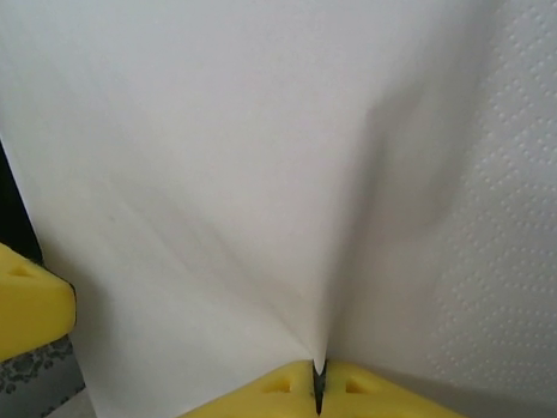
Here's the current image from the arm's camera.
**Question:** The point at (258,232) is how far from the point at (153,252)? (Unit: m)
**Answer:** ~0.034 metres

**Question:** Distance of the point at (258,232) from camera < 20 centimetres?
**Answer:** yes

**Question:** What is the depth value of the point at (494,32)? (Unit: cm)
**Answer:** ~7.4 centimetres

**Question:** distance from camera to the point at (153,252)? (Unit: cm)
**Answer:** ~12.1 centimetres

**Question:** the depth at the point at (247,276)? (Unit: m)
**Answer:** ~0.107 metres

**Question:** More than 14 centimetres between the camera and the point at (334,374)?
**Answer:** no

